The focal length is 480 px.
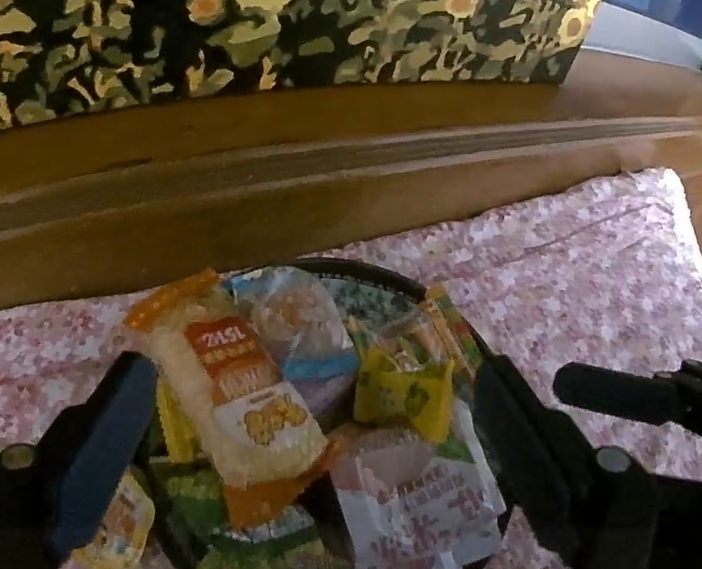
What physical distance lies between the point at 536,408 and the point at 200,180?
0.141 m

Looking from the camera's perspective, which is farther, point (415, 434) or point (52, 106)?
point (415, 434)

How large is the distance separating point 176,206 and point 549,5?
226 mm

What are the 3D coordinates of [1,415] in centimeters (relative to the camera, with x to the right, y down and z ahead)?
(-14.5, 6.1, 15.8)

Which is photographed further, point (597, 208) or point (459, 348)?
point (597, 208)

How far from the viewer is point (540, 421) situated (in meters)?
0.090

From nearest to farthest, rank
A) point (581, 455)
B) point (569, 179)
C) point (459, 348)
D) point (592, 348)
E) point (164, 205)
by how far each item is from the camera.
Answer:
point (581, 455), point (164, 205), point (459, 348), point (592, 348), point (569, 179)

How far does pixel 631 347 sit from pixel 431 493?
19.8cm

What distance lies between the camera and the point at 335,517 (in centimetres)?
16.6

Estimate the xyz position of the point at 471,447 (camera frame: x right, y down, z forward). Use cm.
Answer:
(5.2, 7.1, 19.3)

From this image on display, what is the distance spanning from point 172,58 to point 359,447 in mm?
168

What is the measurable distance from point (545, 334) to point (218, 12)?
0.803ft

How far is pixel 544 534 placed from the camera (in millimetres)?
73

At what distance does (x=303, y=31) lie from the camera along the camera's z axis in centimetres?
17.7

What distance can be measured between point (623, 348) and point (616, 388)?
0.137 m

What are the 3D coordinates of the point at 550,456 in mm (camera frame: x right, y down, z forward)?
(37, 33, 80)

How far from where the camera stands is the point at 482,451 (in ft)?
0.642

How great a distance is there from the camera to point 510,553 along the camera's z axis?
201mm

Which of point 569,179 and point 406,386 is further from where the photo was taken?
point 569,179

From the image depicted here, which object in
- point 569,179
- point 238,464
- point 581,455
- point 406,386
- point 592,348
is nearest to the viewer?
point 581,455

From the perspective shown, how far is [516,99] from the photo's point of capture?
258 millimetres

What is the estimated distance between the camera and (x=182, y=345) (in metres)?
0.164

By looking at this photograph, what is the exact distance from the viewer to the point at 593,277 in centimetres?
30.7
